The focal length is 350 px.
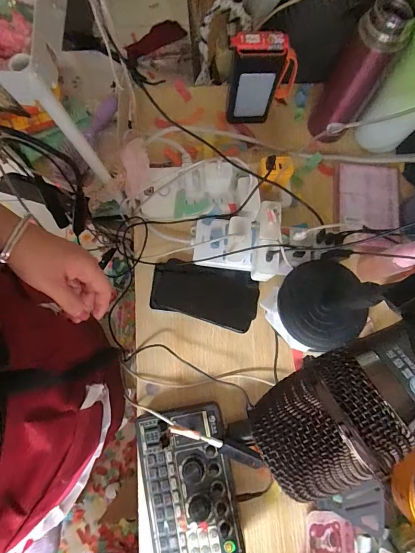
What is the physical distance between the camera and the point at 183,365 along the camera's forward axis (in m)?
0.52

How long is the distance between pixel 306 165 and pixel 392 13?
234 millimetres

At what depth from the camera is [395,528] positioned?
0.48 meters

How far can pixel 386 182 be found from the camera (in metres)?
0.56

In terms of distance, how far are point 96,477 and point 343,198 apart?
1.13 m

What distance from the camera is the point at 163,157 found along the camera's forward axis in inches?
22.59

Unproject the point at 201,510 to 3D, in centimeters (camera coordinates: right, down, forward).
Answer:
(-0.7, 29.8, 45.1)

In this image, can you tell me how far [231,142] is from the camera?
56.7 cm

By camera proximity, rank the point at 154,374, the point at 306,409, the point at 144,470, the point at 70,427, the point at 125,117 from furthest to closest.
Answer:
1. the point at 125,117
2. the point at 154,374
3. the point at 144,470
4. the point at 70,427
5. the point at 306,409

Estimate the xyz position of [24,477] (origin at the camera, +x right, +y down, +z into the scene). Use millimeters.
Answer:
(-168, 185, 326)

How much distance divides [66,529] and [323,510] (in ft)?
3.22

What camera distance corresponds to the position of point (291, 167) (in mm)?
487

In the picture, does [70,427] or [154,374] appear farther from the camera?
[154,374]

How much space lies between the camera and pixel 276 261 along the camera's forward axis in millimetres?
464

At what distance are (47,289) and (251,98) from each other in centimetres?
40.4

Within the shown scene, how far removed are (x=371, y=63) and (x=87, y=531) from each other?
1.38m

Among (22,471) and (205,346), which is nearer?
(22,471)

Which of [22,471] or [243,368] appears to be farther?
[243,368]

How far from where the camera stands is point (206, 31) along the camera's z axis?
2.024 feet

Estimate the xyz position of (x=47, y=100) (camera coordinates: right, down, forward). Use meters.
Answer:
(-0.146, -0.161, 0.314)

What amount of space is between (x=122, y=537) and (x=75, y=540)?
18.33 inches

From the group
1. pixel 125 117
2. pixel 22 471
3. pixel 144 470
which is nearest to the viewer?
pixel 22 471

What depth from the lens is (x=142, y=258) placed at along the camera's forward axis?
51.9 centimetres
